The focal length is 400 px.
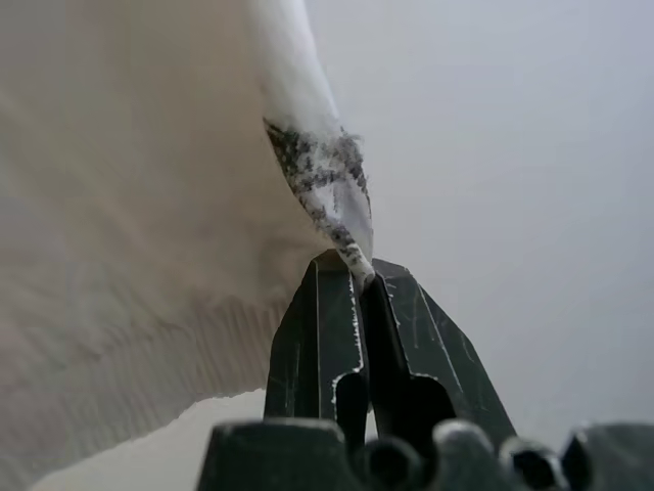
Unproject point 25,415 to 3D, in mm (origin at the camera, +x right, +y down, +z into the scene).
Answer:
(-85, 49, 115)

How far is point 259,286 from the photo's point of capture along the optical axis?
0.350 feet

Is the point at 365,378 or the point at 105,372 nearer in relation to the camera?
the point at 365,378

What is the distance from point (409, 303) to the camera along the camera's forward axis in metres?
0.070

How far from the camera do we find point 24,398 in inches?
4.53

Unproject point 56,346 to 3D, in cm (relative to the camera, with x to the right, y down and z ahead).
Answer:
(-7.6, 2.9, 11.5)

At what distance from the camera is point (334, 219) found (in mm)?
70

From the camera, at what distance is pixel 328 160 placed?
0.066 m

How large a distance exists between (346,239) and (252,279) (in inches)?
1.71

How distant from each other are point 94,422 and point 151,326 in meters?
0.034

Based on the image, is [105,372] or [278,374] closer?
[278,374]

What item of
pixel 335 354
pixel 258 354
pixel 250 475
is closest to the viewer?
pixel 250 475

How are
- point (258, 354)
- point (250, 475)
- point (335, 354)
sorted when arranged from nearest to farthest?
point (250, 475), point (335, 354), point (258, 354)

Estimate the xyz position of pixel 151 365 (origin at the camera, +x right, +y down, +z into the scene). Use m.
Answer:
(-0.049, 0.035, 0.116)

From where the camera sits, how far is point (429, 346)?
65 millimetres

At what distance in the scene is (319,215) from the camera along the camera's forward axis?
6.9 centimetres

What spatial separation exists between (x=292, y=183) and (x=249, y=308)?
0.175ft

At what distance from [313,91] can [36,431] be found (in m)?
0.123

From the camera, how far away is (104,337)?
11.5cm

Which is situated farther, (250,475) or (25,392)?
(25,392)

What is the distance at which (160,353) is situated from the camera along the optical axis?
0.380ft
